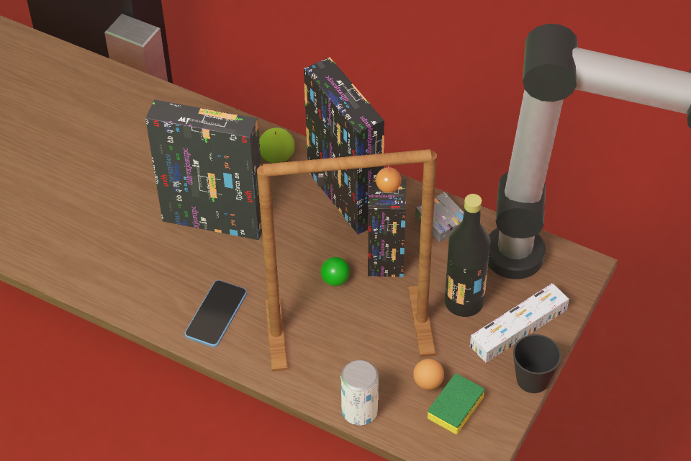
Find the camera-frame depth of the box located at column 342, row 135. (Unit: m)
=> 2.81 metres
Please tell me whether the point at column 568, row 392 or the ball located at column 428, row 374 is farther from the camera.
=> the point at column 568, row 392
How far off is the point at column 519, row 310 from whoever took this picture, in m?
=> 2.81 metres
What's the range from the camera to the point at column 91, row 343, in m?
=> 3.90 metres
